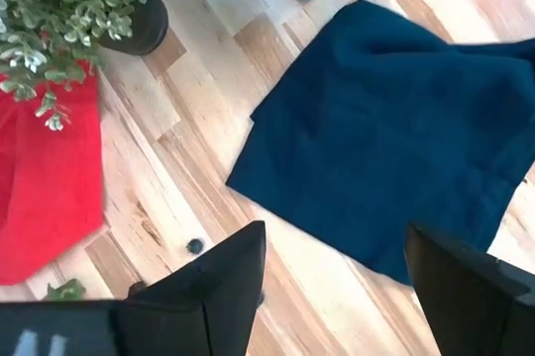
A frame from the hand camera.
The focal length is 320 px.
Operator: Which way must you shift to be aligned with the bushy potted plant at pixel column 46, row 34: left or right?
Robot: Left.
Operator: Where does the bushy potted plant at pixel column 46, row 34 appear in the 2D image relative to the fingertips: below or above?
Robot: Above.
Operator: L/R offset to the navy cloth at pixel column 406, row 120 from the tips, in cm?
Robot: 6.9 cm to the right.
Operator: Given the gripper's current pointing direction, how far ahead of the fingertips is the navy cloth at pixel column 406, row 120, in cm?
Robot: 16.9 cm.
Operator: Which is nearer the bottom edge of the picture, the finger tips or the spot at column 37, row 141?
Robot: The finger tips.
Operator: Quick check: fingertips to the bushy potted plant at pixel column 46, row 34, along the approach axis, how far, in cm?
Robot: 11.1 cm.
